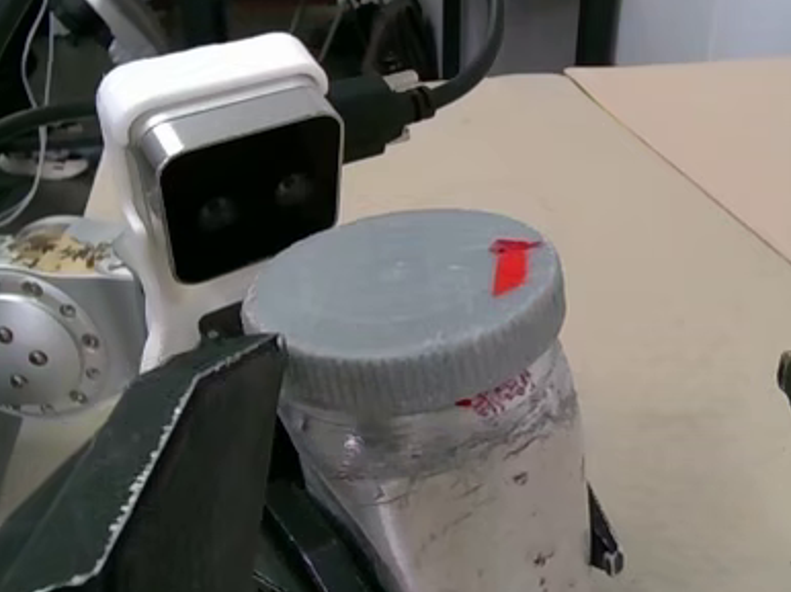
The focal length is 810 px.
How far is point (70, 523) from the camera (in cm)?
6.0
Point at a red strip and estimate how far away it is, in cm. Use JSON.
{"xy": [513, 250], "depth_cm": 13.5}
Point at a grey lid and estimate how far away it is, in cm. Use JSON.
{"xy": [390, 316], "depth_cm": 12.1}
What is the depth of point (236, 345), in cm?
9.2
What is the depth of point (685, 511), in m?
0.286
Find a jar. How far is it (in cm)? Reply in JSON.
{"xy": [431, 404], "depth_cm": 11.6}
